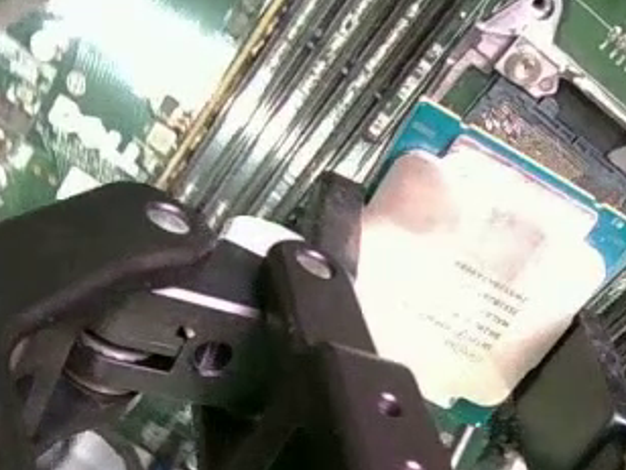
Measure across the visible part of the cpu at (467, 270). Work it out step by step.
True size: about 4.4 cm
Endpoints: (365, 207), (562, 329)
Size in pixels = sqrt((562 - 365)^2 + (329 - 207)^2) = 232 px
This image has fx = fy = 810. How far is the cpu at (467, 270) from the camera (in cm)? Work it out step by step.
Depth = focal length * true size / size in pixels = 810 * 4.4 / 232 = 15.4 cm
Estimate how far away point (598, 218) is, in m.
0.149
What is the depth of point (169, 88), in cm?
20.9
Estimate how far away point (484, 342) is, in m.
0.154
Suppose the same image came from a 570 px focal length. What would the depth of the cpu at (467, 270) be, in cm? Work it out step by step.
Depth = focal length * true size / size in pixels = 570 * 4.4 / 232 = 10.8 cm
